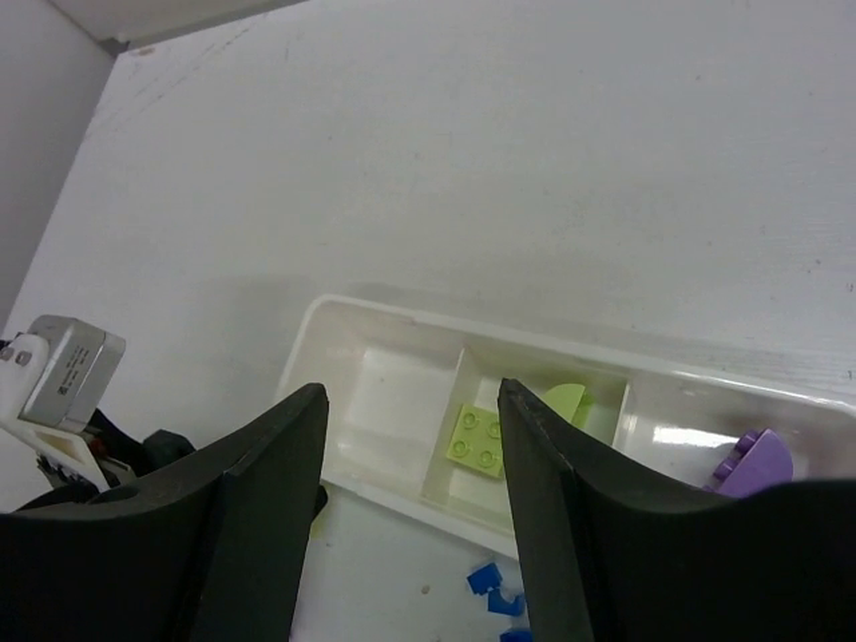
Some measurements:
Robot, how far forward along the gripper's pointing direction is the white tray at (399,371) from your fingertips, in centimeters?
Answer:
The white tray at (399,371) is 11.7 centimeters ahead.
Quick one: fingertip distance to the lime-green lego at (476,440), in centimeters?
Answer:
That's about 14.3 centimeters.
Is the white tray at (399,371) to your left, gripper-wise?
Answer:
yes
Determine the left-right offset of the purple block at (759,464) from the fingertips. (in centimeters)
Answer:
Around 14.3 centimeters right.
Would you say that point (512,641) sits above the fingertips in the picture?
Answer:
No.
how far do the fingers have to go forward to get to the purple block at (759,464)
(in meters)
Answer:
Close to 0.014 meters.
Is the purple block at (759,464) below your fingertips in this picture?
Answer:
Yes.
